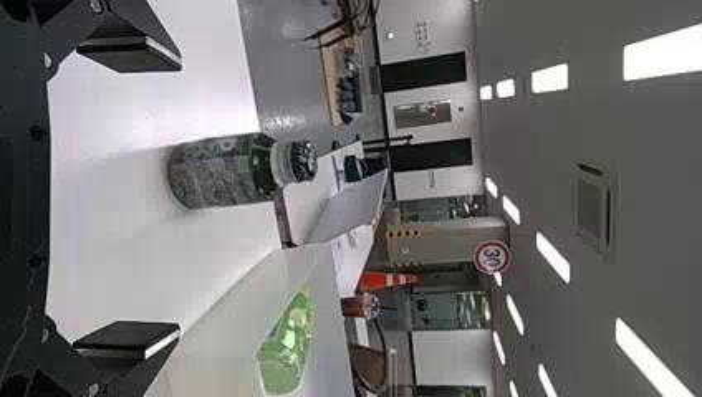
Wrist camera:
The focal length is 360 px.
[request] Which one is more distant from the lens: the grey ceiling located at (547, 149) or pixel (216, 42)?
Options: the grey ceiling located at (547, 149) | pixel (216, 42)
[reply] the grey ceiling located at (547, 149)
